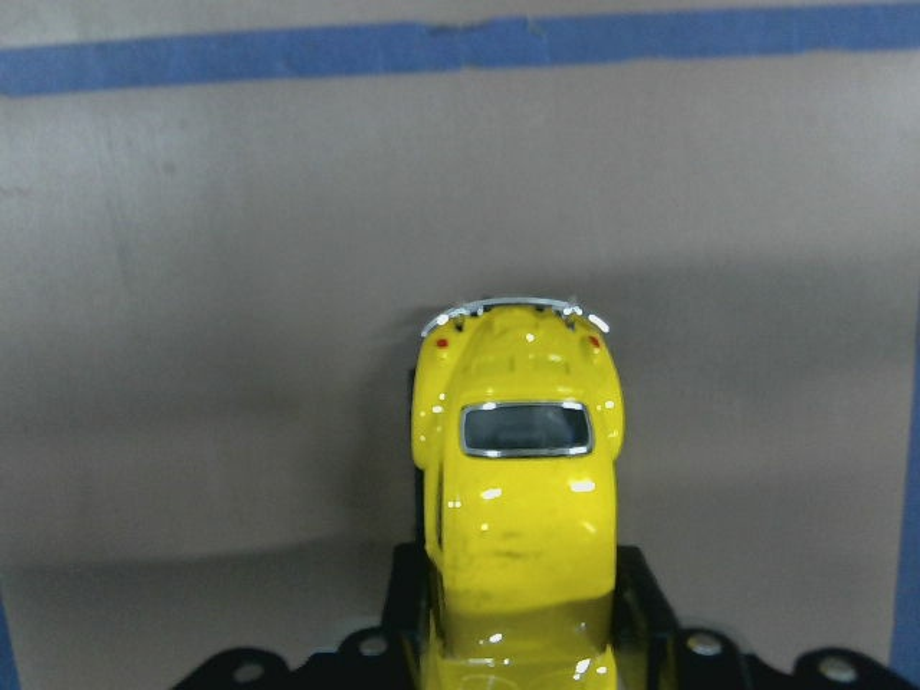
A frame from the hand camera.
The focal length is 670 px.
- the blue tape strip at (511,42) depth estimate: 14.7 cm
